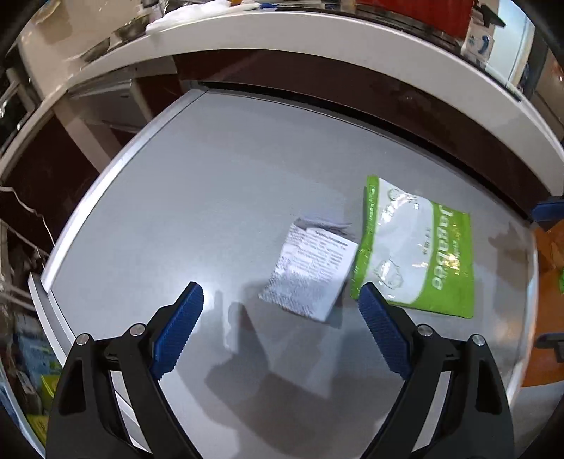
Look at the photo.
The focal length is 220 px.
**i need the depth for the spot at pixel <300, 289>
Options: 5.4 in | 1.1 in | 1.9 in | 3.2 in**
5.4 in

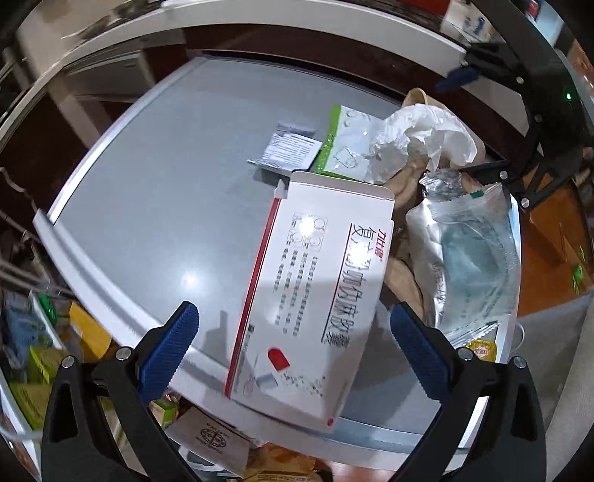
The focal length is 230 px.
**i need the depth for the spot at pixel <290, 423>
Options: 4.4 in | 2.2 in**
4.4 in

